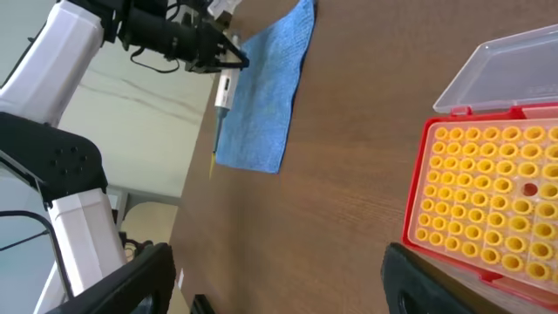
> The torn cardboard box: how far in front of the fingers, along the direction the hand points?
no torn cardboard box visible
